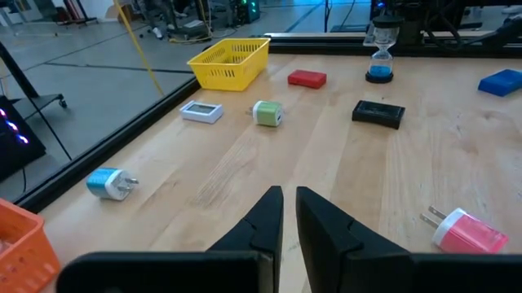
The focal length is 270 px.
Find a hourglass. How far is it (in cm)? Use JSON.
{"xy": [387, 23], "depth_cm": 41.3}
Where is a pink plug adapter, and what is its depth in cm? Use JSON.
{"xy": [462, 236], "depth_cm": 18.7}
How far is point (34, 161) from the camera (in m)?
1.914
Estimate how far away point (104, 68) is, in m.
3.495
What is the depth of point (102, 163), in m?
0.356
